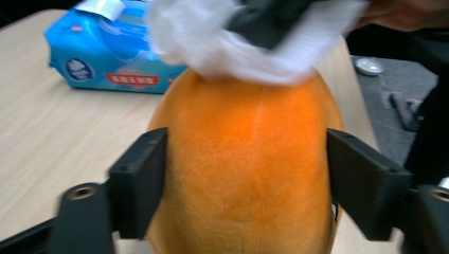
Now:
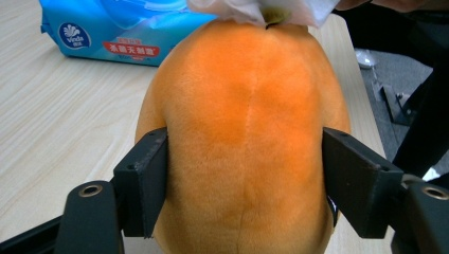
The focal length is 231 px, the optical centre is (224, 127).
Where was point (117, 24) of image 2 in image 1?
[117, 58]
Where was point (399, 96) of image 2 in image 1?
[410, 103]
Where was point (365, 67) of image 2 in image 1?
[372, 74]
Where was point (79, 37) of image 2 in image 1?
[84, 71]
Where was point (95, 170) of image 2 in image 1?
hidden
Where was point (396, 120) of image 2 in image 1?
[408, 127]
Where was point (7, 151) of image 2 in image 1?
[16, 185]
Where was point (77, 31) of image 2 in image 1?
[82, 65]
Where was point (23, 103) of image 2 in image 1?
[32, 136]
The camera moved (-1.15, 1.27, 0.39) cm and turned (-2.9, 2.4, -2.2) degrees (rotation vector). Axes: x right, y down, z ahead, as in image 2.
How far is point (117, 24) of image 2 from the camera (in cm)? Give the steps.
In image 1: (117, 58)
Lens distortion: small
Corrected for the turn = (117, 58) rotated by (2.9, -2.4, 2.2) degrees = (106, 39)
Parallax in y = 39 - 24 = 15 px
Pixels from centre = 39 - 127 = -88 px
Depth = (focal length * move down - pixels from centre * move ahead) / parallax = (231 * 1.27 - (-88) * 0.39) / 15 = (293.37 - (-34.32)) / 15 = 327.69 / 15 = 21.8 cm
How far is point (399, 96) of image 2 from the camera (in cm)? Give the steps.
In image 1: (410, 103)
Lens distortion: small
Corrected for the turn = (410, 103) rotated by (2.9, -2.4, 2.2) degrees = (397, 99)
Parallax in y = 99 - 96 = 3 px, too small to triangulate
Depth by eye ~ 126.8 cm
